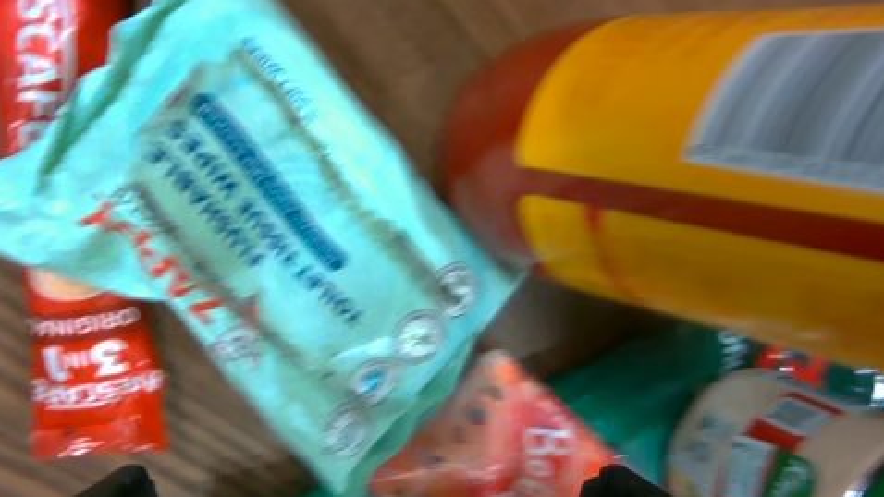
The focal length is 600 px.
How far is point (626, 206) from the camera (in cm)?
10.3
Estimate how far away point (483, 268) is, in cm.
16.0
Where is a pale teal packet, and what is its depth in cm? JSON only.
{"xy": [215, 191], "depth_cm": 11.9}
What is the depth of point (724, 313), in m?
0.100
